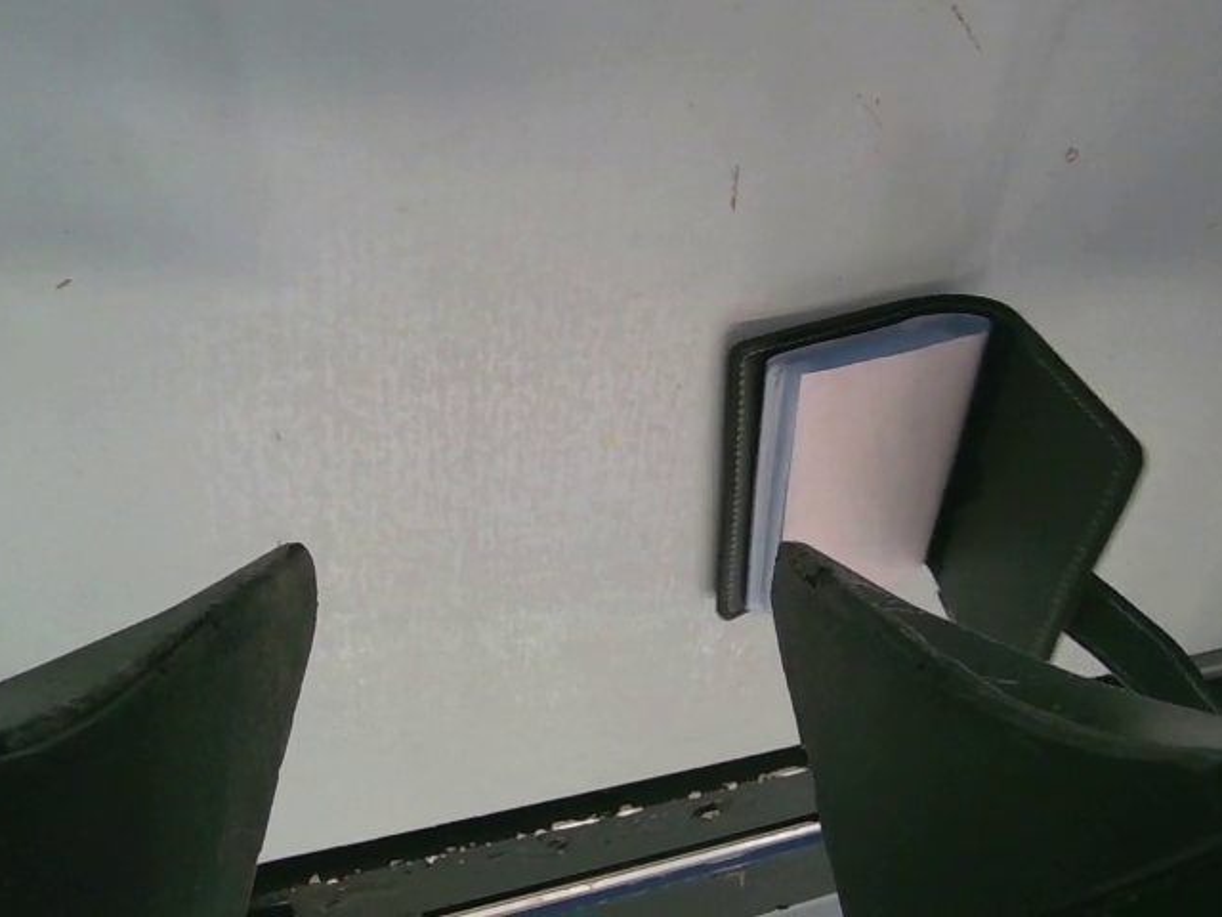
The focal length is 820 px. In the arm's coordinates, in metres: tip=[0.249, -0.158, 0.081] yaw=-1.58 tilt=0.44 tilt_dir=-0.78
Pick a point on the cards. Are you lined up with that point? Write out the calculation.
Cards: at (863, 459)
Going straight down, the gripper lands at: (454, 383)
Error right in the picture ≈ 0.125 m
Error up in the picture ≈ -0.043 m
Picture right, in the arm's axes = (cos(yaw), sin(yaw)) = (cos(-1.58), sin(-1.58)) = (-0.009, -1.000)
Picture up, in the arm's axes = (-sin(yaw), cos(yaw)) = (1.000, -0.009)
Move = error right × picture right + error up × picture up = 0.125 × (-0.009, -1.000) + (-0.043) × (1.000, -0.009) = (-0.044, -0.125) m
Goal = tip + move = (0.249, -0.158) + (-0.044, -0.125) = (0.205, -0.283) m
Distance to move = √((-0.044)² + (-0.125)²) = 0.133 m
Lined up (within 0.02 m)? 0.133 ≥ 0.02, so no
